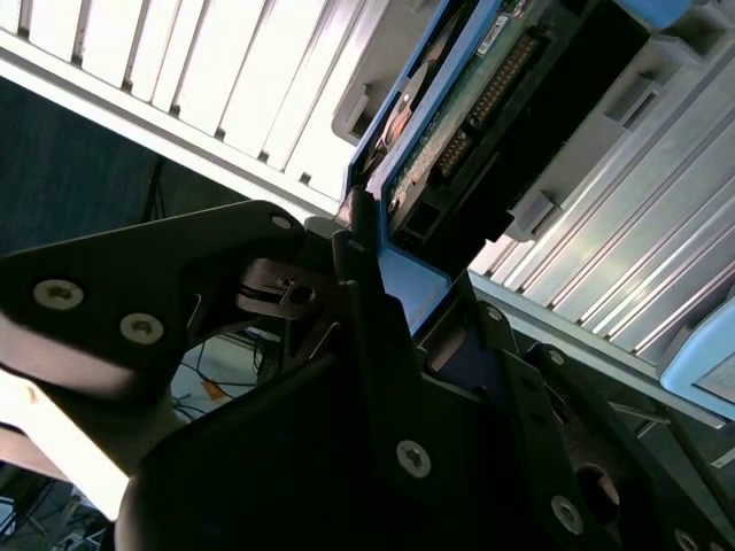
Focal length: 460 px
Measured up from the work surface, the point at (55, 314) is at 33.1 cm.
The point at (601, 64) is 26.0 cm above the work surface.
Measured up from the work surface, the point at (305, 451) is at 33.9 cm.
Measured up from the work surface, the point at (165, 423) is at 33.5 cm.
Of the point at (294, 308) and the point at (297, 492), the point at (297, 492) is higher.
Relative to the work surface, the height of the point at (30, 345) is 33.5 cm.
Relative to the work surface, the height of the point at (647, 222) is 0.0 cm.
